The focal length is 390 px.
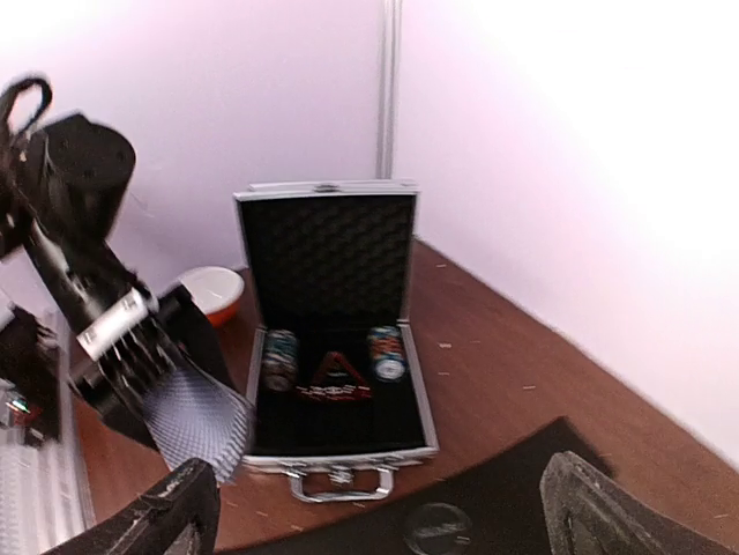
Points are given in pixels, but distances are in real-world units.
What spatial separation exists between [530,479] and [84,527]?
0.503 metres

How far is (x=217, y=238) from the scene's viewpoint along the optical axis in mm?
727

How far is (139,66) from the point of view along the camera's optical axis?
48.4 cm

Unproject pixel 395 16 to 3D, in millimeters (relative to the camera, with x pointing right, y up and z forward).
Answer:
(43, 520, 675)

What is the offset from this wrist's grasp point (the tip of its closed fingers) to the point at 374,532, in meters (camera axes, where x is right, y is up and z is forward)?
(-0.001, -0.200, 0.240)

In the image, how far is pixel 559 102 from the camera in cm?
48.7

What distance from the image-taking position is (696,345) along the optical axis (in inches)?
15.77

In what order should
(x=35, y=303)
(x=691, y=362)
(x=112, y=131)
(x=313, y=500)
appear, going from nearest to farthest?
1. (x=112, y=131)
2. (x=313, y=500)
3. (x=691, y=362)
4. (x=35, y=303)

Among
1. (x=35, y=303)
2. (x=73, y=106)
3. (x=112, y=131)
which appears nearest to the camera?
(x=112, y=131)

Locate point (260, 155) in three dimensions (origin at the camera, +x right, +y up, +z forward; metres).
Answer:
(-0.215, 0.225, 0.698)

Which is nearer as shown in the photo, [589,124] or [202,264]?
[589,124]

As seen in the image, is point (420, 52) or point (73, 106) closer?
point (73, 106)

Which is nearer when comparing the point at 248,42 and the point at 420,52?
the point at 248,42

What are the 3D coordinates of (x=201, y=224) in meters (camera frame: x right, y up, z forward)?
(-0.328, 0.094, 0.691)

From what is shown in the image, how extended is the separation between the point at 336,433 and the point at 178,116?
0.551 meters

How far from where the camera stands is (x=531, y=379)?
50.9cm

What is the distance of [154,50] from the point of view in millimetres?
485

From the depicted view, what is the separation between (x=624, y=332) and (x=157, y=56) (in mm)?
838

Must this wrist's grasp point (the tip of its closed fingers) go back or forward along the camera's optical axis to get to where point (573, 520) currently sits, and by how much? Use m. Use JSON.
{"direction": "back", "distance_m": 0.017}

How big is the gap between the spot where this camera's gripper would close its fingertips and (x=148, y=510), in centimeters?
5.8

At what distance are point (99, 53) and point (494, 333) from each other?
766mm

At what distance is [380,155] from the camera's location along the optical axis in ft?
2.799

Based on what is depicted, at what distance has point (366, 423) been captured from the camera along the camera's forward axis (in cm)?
43.8

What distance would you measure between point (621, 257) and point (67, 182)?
601mm

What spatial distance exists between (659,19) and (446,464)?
0.598m

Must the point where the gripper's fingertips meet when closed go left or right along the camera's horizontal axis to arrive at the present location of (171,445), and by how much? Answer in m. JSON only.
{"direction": "left", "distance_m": 0.119}

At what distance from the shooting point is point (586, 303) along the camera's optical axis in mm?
548
